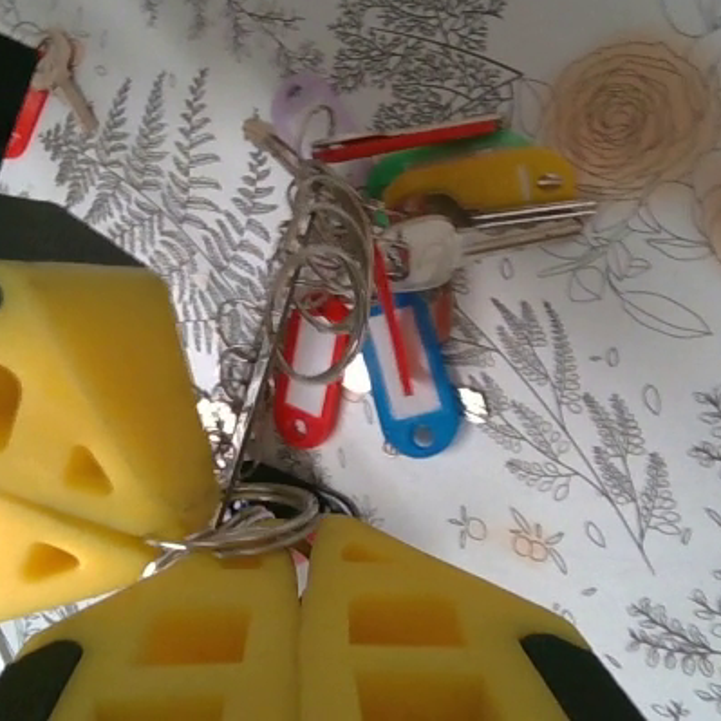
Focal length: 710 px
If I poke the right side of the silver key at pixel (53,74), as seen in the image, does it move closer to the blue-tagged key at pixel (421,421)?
no

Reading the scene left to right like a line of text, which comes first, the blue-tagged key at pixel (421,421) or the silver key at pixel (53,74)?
the silver key

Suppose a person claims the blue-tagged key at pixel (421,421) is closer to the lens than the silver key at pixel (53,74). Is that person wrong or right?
right

